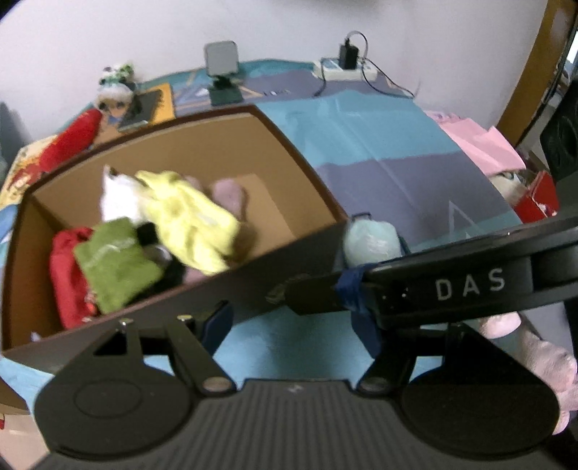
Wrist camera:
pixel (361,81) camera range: 59 cm
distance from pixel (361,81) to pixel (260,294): 62 cm
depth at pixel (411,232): 33 cm
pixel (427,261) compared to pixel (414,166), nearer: Pixel (427,261)
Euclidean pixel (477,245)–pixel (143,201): 27 cm
